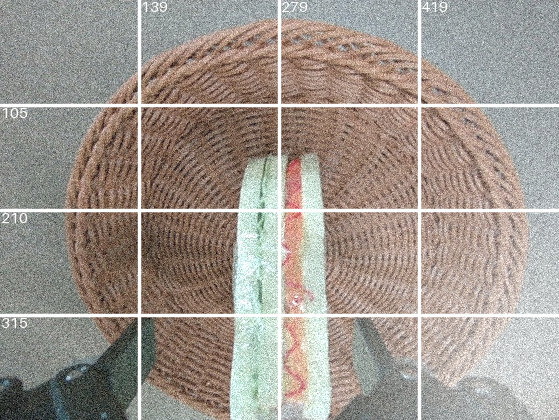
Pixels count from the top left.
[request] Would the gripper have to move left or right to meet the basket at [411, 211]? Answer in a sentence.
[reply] In this image, the basket at [411, 211] sits on the gripper's right.
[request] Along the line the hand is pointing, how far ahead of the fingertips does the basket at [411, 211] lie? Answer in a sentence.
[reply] The basket at [411, 211] lies ahead of the gripper tips, along the gripper axis, by 8.5 cm.
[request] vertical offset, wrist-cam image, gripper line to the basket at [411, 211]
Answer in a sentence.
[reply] According to the wrist camera, the basket at [411, 211] sits relative to the claw's center line at 4.1 cm up.
